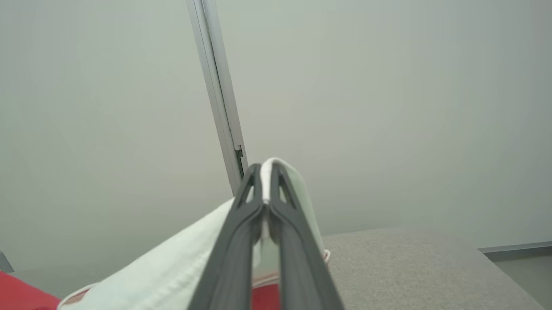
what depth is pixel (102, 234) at 82.8 centimetres.
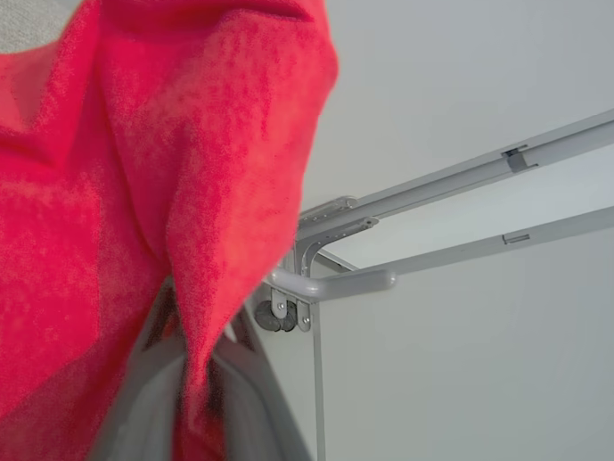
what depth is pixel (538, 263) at 71.7 centimetres.
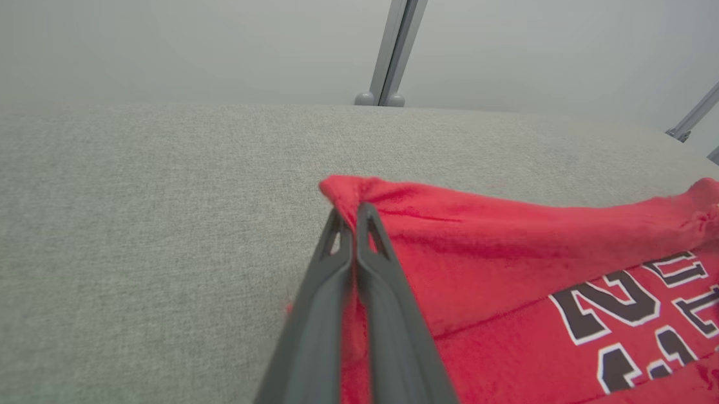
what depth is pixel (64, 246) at 15.6 centimetres.
